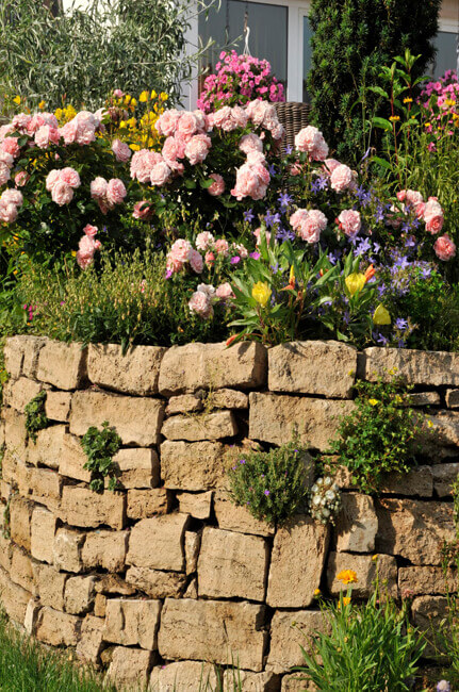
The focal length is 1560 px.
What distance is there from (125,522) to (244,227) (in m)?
1.82

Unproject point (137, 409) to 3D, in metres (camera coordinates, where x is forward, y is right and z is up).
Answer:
(7.51, -0.44, -0.30)

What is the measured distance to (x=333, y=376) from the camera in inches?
269

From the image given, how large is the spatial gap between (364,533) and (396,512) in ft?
0.71

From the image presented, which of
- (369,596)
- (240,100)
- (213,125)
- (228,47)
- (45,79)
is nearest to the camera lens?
(369,596)

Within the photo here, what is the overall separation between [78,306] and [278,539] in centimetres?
193

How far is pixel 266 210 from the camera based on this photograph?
28.9 ft

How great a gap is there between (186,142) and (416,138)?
2.81m

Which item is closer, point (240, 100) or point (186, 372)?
point (186, 372)

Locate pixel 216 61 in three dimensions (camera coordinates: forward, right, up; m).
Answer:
(17.61, -0.14, 3.21)

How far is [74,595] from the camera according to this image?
7773 mm

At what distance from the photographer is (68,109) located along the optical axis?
40.1 feet

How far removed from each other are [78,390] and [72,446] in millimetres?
290

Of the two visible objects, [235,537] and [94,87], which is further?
[94,87]

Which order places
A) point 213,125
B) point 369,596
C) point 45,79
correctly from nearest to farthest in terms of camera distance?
point 369,596 < point 213,125 < point 45,79

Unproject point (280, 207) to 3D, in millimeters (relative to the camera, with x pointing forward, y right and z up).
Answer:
(8992, 294, 799)

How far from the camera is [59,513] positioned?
8086 mm

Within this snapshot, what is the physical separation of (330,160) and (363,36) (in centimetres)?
251

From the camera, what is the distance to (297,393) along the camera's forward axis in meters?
6.95

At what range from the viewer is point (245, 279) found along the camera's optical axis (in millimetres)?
7848

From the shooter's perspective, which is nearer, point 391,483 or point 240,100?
point 391,483

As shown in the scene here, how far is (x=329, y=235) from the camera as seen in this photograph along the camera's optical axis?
8.66 meters

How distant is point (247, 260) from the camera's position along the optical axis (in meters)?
7.50
